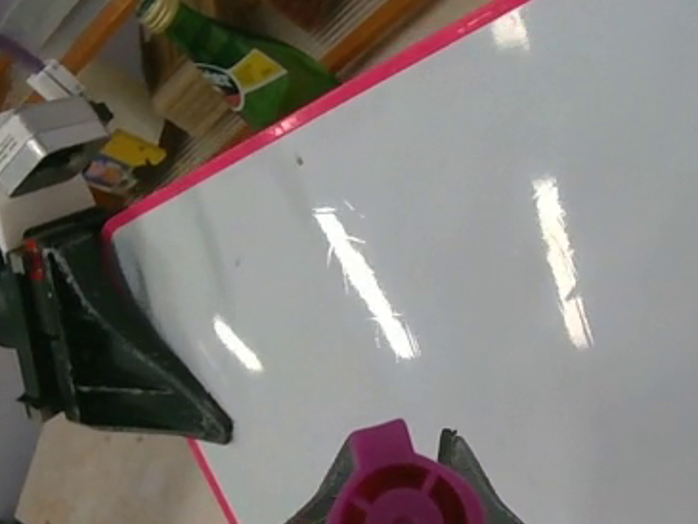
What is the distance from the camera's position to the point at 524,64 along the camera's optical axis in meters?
0.249

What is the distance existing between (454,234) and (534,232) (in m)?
0.031

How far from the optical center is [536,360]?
0.272 m

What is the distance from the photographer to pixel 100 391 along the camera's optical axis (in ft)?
1.300

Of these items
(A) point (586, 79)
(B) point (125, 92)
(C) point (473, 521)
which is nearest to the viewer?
(C) point (473, 521)

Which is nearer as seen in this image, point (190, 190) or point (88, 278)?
point (190, 190)

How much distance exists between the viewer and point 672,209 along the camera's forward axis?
0.235 meters

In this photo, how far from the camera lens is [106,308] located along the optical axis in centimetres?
37.8

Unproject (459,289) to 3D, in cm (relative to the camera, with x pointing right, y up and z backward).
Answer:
(4.2, -1.1, -28.4)

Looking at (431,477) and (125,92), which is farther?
(125,92)

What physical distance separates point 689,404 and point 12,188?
304 millimetres

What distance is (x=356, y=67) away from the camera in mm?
658

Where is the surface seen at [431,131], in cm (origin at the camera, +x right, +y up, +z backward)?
(3.0, 4.6, -27.4)

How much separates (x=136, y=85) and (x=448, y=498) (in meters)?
0.748

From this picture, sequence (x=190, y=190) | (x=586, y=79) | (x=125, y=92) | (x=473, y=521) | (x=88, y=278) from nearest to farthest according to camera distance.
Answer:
(x=473, y=521)
(x=586, y=79)
(x=190, y=190)
(x=88, y=278)
(x=125, y=92)

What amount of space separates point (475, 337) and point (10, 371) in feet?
2.403

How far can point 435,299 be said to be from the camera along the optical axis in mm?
291

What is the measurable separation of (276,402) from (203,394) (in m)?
0.045

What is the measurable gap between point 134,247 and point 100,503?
1.393 feet

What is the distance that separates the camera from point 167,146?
79.8 centimetres

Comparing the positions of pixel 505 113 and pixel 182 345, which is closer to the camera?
pixel 505 113

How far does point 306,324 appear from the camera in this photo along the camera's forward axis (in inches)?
13.01

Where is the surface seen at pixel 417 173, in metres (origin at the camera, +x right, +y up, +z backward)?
(0.026, 0.032, -0.281)
